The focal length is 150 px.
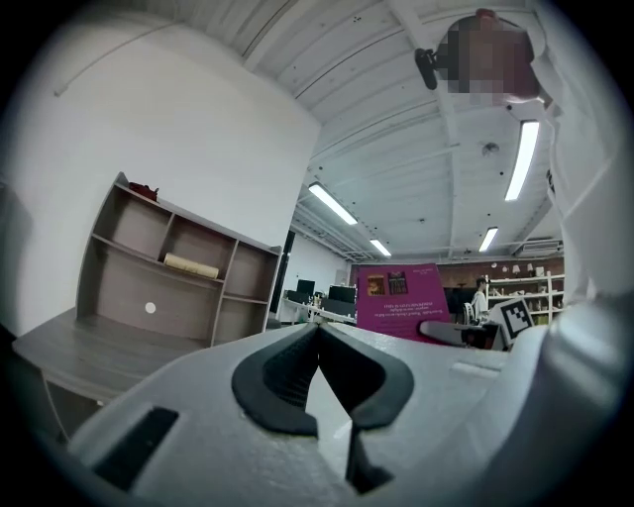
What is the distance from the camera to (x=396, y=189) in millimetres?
2235

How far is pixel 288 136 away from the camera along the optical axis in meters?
1.09

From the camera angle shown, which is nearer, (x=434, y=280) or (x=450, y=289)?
(x=434, y=280)

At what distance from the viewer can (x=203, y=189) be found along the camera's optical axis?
2.149 ft

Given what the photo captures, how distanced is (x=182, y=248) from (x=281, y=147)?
1.00 meters

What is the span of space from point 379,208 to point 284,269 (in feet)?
9.49

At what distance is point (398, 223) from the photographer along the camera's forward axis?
10.392 feet

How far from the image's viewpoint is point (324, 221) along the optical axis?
3.64m

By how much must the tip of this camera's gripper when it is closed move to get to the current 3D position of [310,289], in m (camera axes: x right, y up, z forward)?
(-0.170, -0.884, 3.412)

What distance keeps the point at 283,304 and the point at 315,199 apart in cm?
290.4

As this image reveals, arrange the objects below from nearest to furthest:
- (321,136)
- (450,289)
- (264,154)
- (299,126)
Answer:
(264,154) < (299,126) < (321,136) < (450,289)

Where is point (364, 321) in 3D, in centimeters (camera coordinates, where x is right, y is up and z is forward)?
(8.5, -12.9, 25.2)

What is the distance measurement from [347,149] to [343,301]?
2.57 metres

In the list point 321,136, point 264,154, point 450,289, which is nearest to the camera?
point 264,154

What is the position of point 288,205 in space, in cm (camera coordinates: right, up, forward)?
(-21.3, 33.9, 107.8)

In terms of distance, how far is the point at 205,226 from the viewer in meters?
0.57

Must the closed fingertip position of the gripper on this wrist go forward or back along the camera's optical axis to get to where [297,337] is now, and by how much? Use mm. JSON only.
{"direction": "back", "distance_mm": 23}

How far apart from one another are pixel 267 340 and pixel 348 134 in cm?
209.1

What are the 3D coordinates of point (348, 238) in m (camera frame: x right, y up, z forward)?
(0.926, 0.380, 4.414)

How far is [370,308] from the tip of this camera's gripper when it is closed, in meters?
0.18

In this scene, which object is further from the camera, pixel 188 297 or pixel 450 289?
pixel 450 289

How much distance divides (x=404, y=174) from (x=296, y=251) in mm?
3399

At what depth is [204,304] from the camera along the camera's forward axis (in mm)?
638

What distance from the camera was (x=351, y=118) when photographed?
1318 millimetres

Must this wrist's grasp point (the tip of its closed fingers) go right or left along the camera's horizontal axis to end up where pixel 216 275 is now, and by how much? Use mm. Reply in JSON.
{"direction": "left", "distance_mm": 442}

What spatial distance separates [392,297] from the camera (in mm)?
255

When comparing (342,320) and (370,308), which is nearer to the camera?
(370,308)
